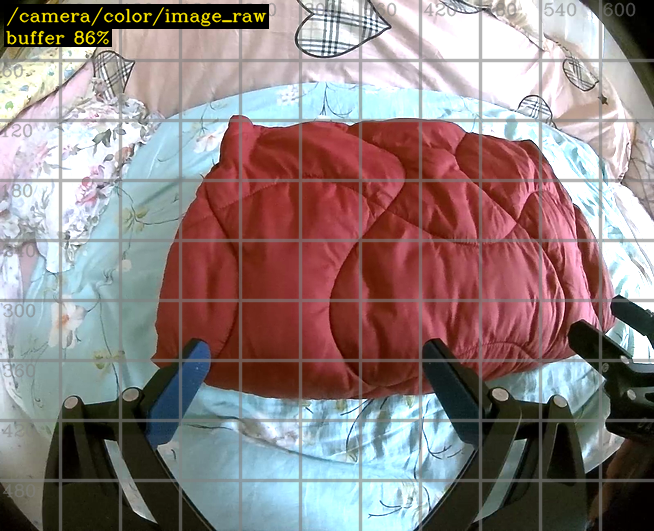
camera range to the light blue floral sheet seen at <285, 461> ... 0.16m
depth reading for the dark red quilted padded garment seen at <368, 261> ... 0.16m
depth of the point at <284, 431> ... 0.19m
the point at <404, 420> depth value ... 0.19m
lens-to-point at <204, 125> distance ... 0.42m
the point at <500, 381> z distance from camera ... 0.18m
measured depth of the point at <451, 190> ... 0.18m
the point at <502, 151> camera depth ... 0.21m
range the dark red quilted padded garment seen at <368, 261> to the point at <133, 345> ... 0.26m
